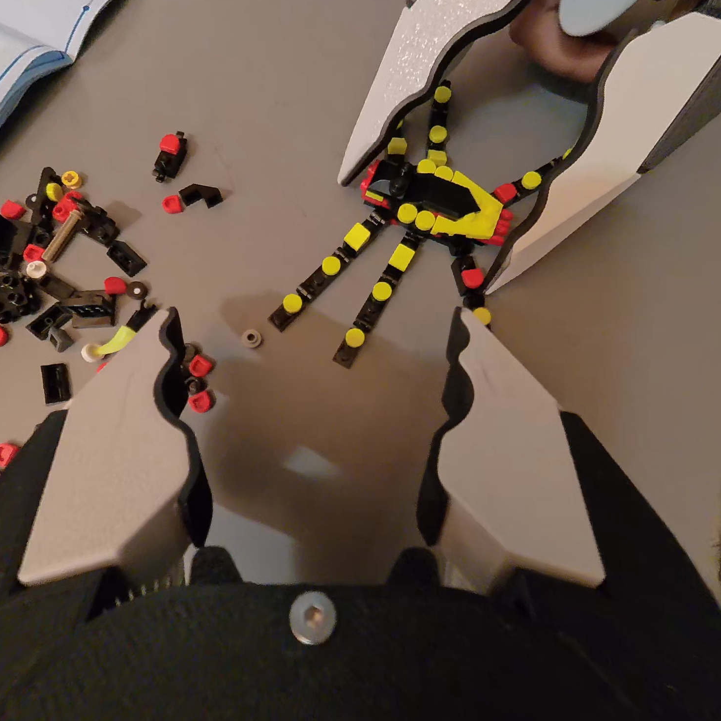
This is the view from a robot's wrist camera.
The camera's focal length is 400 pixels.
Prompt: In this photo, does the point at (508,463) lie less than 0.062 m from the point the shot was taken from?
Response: No.

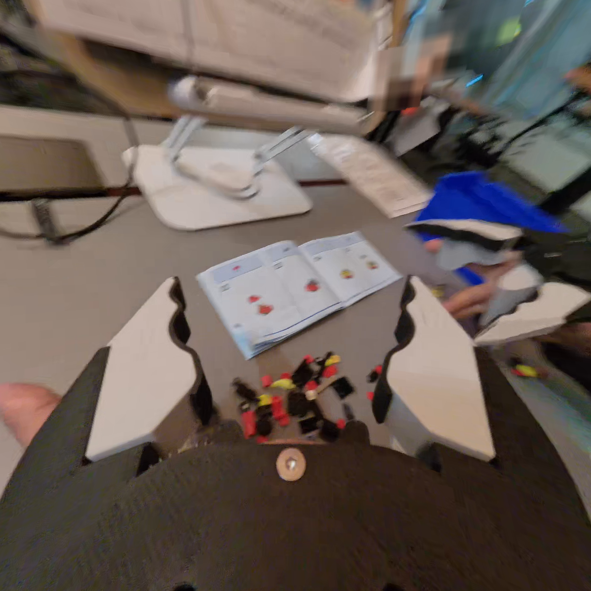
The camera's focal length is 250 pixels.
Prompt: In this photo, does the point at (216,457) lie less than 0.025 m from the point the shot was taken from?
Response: No.

